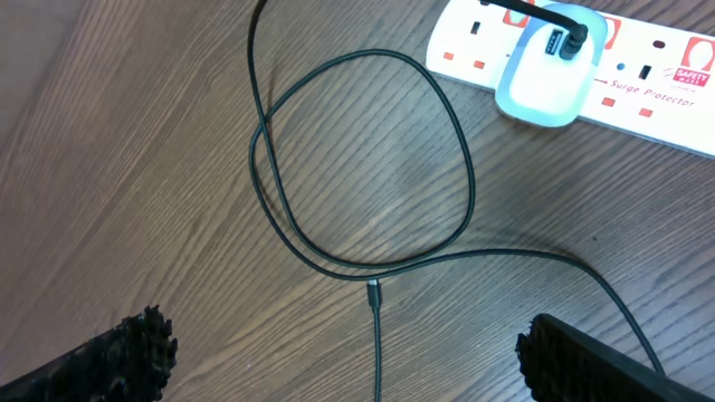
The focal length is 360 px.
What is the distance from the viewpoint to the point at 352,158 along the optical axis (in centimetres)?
31.8

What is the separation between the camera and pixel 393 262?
318mm

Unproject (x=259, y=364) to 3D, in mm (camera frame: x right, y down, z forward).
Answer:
(-100, 176, 384)

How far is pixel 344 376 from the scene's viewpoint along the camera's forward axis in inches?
13.94

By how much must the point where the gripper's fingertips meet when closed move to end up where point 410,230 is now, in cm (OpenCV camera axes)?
(4.9, -0.8, 21.7)

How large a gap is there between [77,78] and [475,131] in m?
0.431

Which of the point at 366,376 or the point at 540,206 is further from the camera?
the point at 366,376

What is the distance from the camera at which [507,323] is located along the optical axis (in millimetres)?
298

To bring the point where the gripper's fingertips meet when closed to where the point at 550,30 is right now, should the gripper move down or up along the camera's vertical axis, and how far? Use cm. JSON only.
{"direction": "up", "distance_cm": 13.3}

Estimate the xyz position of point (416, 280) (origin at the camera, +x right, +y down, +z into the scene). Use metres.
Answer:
(0.054, 0.071, 0.317)

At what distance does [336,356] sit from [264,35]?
0.310 meters

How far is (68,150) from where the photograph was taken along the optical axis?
1.395 ft

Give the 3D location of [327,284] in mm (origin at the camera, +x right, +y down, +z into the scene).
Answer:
(-25, 80, 344)

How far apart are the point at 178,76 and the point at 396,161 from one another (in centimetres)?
23.7

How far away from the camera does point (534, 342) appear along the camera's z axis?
3.65 inches

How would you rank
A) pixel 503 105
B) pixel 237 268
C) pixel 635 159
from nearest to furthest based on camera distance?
pixel 503 105 < pixel 635 159 < pixel 237 268

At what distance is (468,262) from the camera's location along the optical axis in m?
0.301

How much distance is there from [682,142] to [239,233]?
358 millimetres

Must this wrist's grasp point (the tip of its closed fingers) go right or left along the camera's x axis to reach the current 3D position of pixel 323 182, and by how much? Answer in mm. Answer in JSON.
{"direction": "left", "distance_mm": 28}

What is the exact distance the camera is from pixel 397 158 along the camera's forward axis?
0.306m

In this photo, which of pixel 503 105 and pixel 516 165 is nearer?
pixel 503 105

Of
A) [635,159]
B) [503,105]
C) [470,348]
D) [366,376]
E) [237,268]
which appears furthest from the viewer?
[237,268]

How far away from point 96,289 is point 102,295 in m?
0.010

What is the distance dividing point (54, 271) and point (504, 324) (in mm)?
541

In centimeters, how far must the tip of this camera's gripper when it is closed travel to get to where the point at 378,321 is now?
24.9

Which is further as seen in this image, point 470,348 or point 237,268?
point 237,268

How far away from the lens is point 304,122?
327 millimetres
